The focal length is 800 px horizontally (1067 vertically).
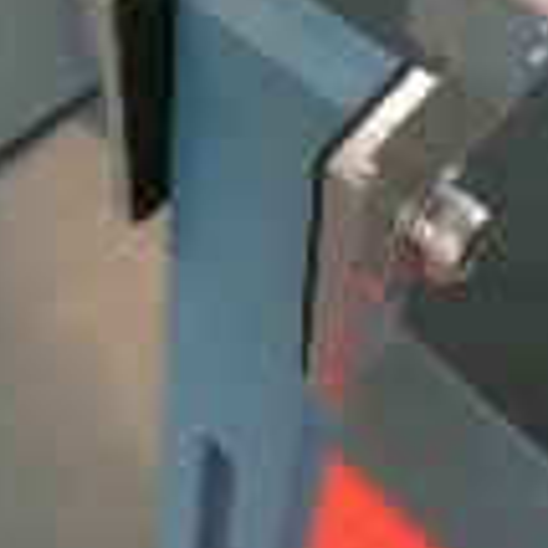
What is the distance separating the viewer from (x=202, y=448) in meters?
0.181

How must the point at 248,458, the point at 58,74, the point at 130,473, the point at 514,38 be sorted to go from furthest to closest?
the point at 58,74
the point at 130,473
the point at 248,458
the point at 514,38

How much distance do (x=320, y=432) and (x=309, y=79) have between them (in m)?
0.055

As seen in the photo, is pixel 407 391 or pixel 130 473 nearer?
pixel 130 473

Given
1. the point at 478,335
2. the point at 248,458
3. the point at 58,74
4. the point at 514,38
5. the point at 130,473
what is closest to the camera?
the point at 514,38

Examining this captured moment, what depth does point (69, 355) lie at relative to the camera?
0.452 meters

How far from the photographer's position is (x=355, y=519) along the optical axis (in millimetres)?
346

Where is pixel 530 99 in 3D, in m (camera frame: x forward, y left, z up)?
(0.406, -0.122, 0.061)

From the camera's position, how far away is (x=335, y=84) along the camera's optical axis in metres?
0.126

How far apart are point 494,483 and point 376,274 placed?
32.7 centimetres

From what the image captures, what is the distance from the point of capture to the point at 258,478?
0.555ft

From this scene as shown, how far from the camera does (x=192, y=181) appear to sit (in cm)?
15.1

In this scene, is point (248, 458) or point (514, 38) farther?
point (248, 458)

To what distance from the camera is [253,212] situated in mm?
143

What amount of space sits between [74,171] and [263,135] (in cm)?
42.5

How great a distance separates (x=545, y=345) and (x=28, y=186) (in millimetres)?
328

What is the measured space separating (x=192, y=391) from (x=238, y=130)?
0.053 m

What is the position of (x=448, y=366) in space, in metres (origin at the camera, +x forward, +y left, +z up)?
(0.461, -0.098, -0.040)

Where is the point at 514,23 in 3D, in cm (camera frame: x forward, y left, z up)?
(10.1, -2.8, 2.2)

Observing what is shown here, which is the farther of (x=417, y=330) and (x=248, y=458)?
(x=417, y=330)

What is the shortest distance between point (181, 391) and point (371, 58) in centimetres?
7.4

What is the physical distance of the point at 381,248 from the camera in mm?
119

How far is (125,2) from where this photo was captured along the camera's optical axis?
0.432ft
